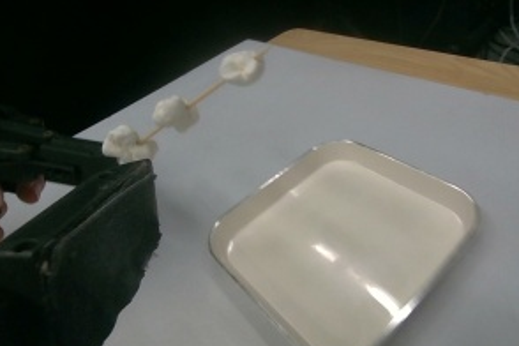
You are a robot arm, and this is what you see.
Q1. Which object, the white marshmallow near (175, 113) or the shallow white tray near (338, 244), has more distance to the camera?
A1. The shallow white tray.

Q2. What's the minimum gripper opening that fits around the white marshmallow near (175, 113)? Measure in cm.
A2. About 1.5 cm.

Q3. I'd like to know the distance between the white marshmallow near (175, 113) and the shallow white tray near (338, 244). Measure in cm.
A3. About 14.4 cm.

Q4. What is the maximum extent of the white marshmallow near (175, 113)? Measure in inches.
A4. About 0.9 in.

